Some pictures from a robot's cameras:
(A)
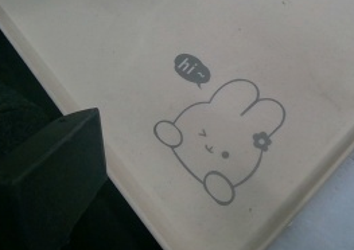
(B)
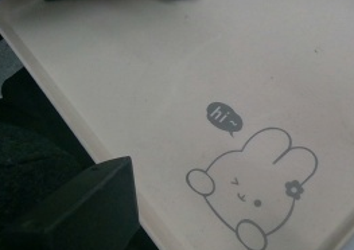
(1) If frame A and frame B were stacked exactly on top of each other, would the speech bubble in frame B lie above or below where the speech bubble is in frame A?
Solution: below
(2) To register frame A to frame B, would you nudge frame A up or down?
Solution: down
